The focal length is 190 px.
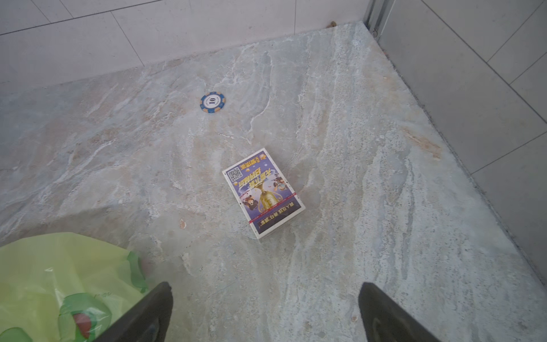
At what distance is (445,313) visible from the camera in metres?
0.175

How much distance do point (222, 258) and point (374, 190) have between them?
191 mm

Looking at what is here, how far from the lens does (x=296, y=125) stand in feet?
0.910

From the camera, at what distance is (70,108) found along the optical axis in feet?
1.111

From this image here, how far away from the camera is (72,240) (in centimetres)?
18.1

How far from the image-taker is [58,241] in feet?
0.569

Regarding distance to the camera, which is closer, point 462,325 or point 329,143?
point 462,325

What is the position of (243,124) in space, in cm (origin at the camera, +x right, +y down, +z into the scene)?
(-3.3, -7.8, 28.6)

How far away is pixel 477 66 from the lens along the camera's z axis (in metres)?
0.240

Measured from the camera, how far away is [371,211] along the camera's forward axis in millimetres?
218

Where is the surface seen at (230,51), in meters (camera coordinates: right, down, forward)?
(-0.067, -0.230, 0.367)

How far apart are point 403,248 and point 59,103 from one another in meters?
0.574

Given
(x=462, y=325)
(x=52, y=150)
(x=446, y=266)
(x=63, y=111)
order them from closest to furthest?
(x=462, y=325) < (x=446, y=266) < (x=52, y=150) < (x=63, y=111)

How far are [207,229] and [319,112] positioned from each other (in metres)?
0.217

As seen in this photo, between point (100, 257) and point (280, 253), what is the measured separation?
0.589 feet

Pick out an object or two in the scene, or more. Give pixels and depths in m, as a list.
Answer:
- card box [263, 192]: 0.216 m
- yellow-green bag [58, 266]: 0.159 m
- blue poker chip [212, 102]: 0.309 m

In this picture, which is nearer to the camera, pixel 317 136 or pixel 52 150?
pixel 317 136

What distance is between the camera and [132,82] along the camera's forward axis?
0.354 meters
